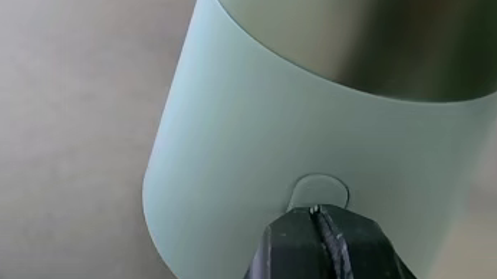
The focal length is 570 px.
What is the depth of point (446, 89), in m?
0.09
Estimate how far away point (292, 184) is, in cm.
10.3
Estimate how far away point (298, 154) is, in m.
0.10
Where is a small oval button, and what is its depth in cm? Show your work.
Position in the image: (318, 190)
Endpoints: (292, 192), (348, 188)
Span in pixels = √((348 − 292)² + (192 − 188)²) = 56 px
Real span ≈ 1.0 cm
Depth = focal length × real span / span in pixels = 570 × 1.0 / 56 = 10.2 cm
